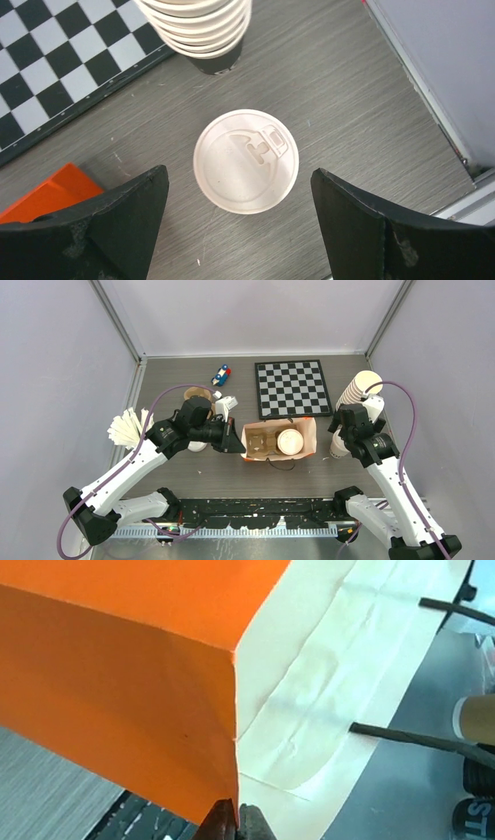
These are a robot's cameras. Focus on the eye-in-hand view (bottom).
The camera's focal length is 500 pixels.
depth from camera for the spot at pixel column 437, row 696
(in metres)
Around 0.704 metres.
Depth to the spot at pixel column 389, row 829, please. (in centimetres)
It's about 63.1 centimetres away.
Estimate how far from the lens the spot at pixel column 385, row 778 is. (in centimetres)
Looks like 62.4 centimetres.
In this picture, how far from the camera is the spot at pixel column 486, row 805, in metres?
Approximately 0.714 metres.
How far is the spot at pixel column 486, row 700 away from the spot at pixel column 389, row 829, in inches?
approx 9.6 inches
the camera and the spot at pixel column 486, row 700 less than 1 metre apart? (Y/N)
Y
